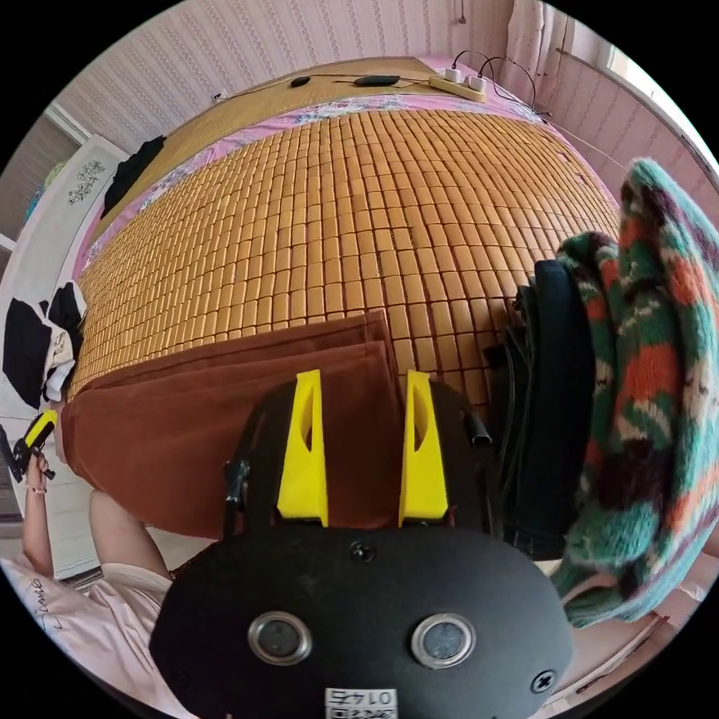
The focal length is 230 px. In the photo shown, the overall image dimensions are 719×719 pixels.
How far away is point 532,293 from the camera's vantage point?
0.16 m

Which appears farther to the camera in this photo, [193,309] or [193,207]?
[193,207]

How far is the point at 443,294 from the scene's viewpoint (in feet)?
0.78

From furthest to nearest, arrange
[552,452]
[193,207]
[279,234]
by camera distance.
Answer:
[193,207] → [279,234] → [552,452]

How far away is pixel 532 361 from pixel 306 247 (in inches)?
11.37

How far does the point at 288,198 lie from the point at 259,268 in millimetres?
135

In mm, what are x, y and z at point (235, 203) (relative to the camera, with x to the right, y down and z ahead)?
(-229, -290, 334)

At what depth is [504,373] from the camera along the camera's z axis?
185mm

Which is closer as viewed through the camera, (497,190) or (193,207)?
(497,190)

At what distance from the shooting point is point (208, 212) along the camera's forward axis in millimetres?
347

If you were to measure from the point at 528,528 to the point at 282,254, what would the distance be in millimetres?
385

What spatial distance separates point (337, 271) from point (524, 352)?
21.8 centimetres

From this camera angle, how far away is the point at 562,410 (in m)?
0.10

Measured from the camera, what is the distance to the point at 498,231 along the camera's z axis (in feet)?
0.81

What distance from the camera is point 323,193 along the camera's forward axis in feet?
0.99

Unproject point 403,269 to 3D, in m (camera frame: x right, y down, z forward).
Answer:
(0.050, -0.105, 0.253)

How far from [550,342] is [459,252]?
0.17m

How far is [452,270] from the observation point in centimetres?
24.3

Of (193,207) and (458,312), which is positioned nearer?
(458,312)

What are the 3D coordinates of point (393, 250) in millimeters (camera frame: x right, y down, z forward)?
(41, -134, 262)

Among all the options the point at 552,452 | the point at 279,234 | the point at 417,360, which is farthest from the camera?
the point at 279,234

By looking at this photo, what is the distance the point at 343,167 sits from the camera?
30.7 centimetres

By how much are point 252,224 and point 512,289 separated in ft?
1.26
